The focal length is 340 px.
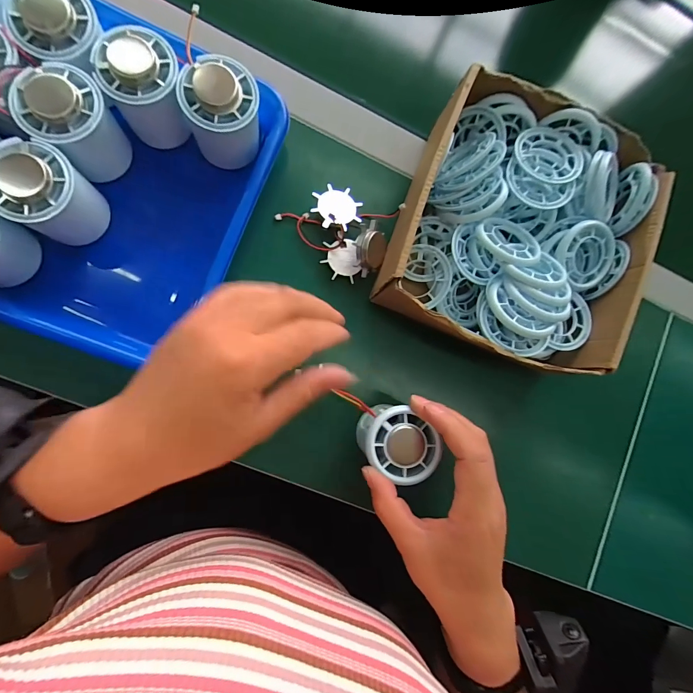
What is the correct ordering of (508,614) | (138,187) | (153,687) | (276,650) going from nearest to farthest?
(153,687) → (276,650) → (508,614) → (138,187)

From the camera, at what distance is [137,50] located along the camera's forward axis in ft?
0.772

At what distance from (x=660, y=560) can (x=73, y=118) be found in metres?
0.753

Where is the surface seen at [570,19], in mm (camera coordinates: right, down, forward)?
(470, -688, 757)

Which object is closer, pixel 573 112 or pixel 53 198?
pixel 53 198

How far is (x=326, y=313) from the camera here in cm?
21.3

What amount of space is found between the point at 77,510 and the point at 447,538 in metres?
0.213

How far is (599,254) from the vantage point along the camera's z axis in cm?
30.9

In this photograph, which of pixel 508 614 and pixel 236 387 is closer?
pixel 236 387

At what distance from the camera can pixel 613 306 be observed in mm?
293

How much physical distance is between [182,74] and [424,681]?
42.6 centimetres

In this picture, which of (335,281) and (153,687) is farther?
(335,281)

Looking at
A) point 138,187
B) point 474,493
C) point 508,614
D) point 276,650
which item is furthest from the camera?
point 138,187

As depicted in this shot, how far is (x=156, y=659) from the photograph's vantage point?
145mm

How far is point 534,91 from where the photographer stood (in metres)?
0.286

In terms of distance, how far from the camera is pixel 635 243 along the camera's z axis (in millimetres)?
298

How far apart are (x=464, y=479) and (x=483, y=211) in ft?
0.694

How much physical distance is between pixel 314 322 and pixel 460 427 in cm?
11.6

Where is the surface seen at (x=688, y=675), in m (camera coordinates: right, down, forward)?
(0.485, 0.468, 0.485)

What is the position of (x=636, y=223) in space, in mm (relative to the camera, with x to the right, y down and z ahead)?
(245, -104, 300)

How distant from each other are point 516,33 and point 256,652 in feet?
3.835

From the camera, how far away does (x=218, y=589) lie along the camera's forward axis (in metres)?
0.189

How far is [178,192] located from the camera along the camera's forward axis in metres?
0.307
